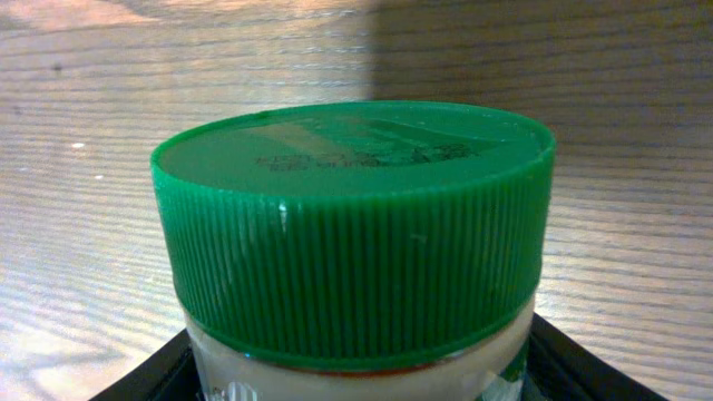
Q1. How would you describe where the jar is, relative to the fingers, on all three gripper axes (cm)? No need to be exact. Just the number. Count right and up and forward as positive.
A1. [+0, +5, -3]

